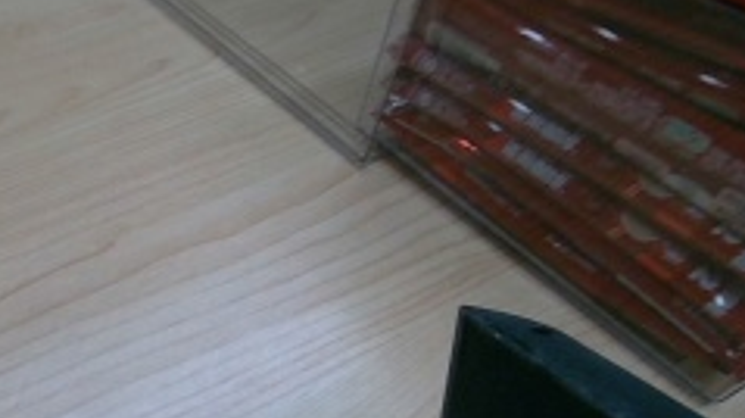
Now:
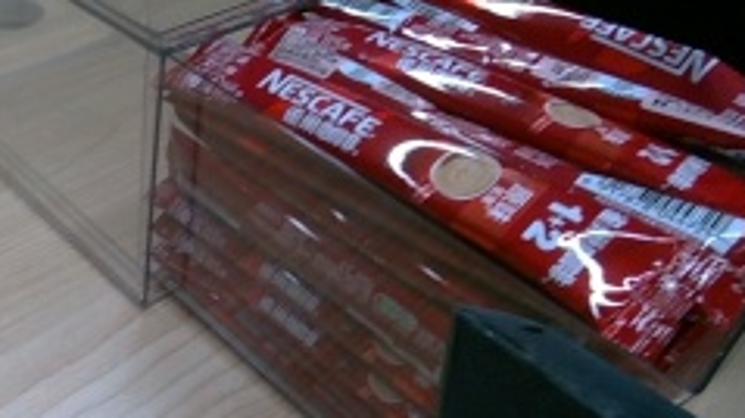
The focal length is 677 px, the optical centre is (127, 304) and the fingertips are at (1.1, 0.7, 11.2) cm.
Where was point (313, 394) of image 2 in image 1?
[543, 245]
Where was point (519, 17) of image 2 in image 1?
out of view
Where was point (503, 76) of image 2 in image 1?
out of view
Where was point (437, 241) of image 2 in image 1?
out of view
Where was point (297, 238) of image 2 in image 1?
[573, 69]
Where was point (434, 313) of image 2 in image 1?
[732, 132]
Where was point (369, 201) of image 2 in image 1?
[677, 16]
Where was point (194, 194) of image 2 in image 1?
[444, 42]
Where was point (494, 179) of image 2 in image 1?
out of view
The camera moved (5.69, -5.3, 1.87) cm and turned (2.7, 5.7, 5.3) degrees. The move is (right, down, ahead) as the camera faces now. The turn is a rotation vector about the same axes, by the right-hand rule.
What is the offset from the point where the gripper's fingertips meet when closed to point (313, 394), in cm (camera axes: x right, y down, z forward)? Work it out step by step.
Match in image 1: (543, 245)
Lens distortion: small
Corrected for the turn = (543, 245) rotated by (-2.7, -5.7, -5.3) degrees = (449, 246)
Parallax in y = 246 − 394 = -148 px
Pixels from centre = 246 − 304 = -58 px
Depth = (focal length × move down − pixels from centre × move ahead) / parallax = (677 × (-5.3) − (-58) × 1.87) / (-148) = (-3588.1 − (-108.46)) / (-148) = -3479.64 / (-148) = 23.5 cm
Right of the camera = (x − centre x) × depth / focal length = (313 − 127) × 23.5 / 677 = 6.5 cm
Down from the camera = (y − centre y) × depth / focal length = (394 − 304) × 23.5 / 677 = 3.1 cm
From the fingertips = (right, down, depth) − fingertips = (6.5, 3.1, 23.5) − (1.1, 0.7, 11.2) = (5.4, 2.4, 12.3) cm
Would closing now pinch that exact spot? no
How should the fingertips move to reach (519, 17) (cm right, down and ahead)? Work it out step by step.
Match in image 1: out of view, so can't triangulate
Estimated depth ≈ 22.4 cm
Right of the camera ≈ 13.1 cm
Down from the camera ≈ -9.6 cm
From the fingertips = (right, down, depth) − fingertips = (13.1, -9.6, 22.4) − (1.1, 0.7, 11.2) = (12.0, -10.3, 11.2) cm
Would closing now pinch that exact spot? no
